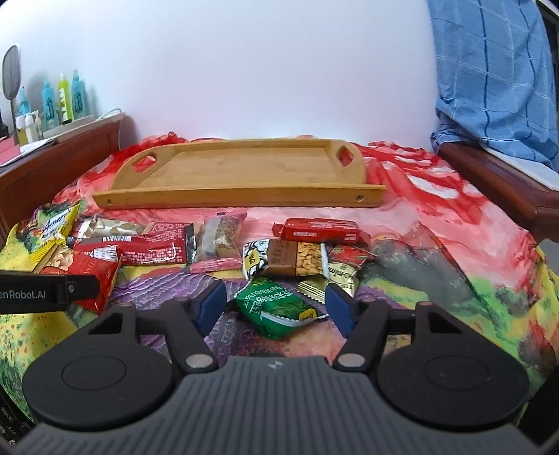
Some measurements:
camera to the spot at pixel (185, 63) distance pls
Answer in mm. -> 624 mm.
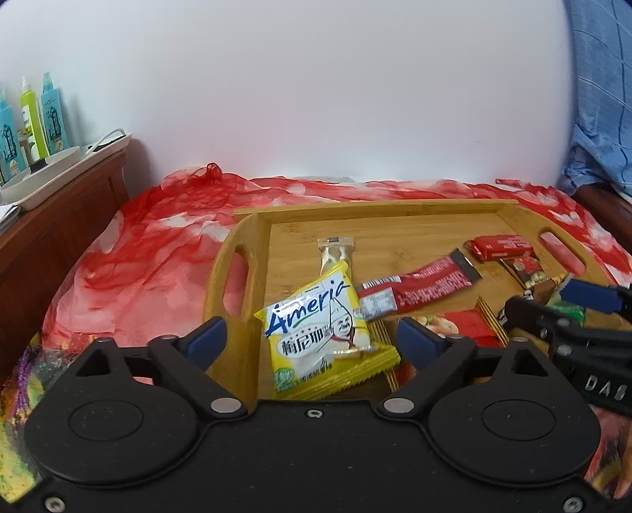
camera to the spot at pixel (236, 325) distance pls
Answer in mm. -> 191 mm.
